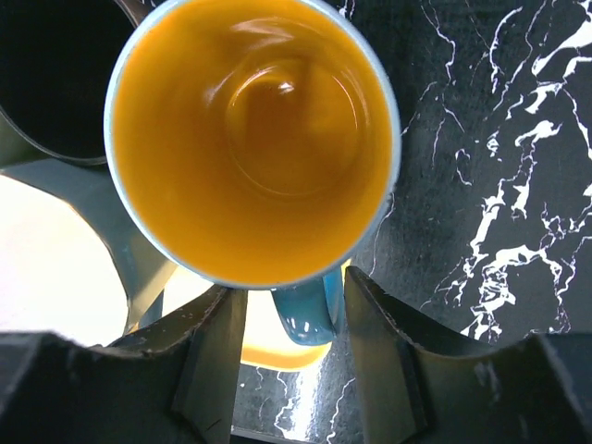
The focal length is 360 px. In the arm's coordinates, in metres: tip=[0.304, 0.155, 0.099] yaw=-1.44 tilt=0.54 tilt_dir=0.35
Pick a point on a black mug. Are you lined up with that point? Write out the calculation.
Black mug: pixel (60, 45)
Going straight down, the gripper lands at: (295, 273)
Gap right in the picture ≈ -0.097 m
Gap up in the picture ≈ 0.089 m
Picture right, in the arm's axes = (cos(yaw), sin(yaw)) = (cos(-1.44), sin(-1.44)) = (0.130, -0.991)
Picture up, in the arm's axes = (-sin(yaw), cos(yaw)) = (0.991, 0.130)
Move = gap right × picture right + gap up × picture up = -0.097 × (0.130, -0.991) + 0.089 × (0.991, 0.130) = (0.076, 0.108) m
Target = tip + move = (0.304, 0.155) + (0.076, 0.108) = (0.380, 0.263) m
Length of the move = √(0.076² + 0.108²) = 0.132 m
Lined up (within 0.02 m)? 0.132 ≥ 0.02, so no
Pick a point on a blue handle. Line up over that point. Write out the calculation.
Blue handle: pixel (311, 307)
Going straight down, the gripper lands at: (295, 273)
Gap right in the picture ≈ 0.008 m
Gap up in the picture ≈ -0.007 m
Picture right, in the arm's axes = (cos(yaw), sin(yaw)) = (cos(-1.44), sin(-1.44)) = (0.130, -0.991)
Picture up, in the arm's axes = (-sin(yaw), cos(yaw)) = (0.991, 0.130)
Move = gap right × picture right + gap up × picture up = 0.008 × (0.130, -0.991) + (-0.007) × (0.991, 0.130) = (-0.006, -0.009) m
Target = tip + move = (0.304, 0.155) + (-0.006, -0.009) = (0.298, 0.146) m
Length of the move = √((-0.006)² + (-0.009)²) = 0.011 m
Lined up before the move (within 0.02 m)? 0.011 < 0.02, so yes
